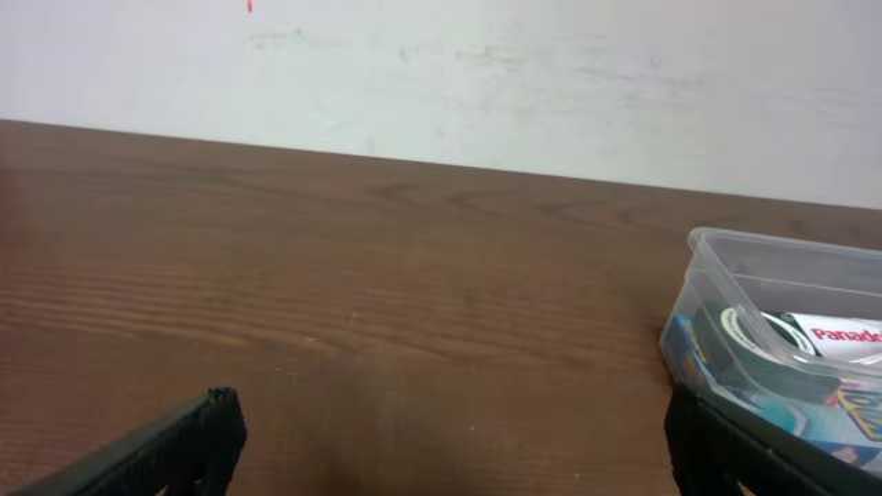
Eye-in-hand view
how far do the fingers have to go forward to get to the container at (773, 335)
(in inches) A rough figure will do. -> About 5 in
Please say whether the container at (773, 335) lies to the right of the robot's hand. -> Yes
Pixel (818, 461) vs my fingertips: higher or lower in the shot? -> Lower
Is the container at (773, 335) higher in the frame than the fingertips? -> Yes
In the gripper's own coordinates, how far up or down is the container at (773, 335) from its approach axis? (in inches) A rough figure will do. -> Down: 3 in
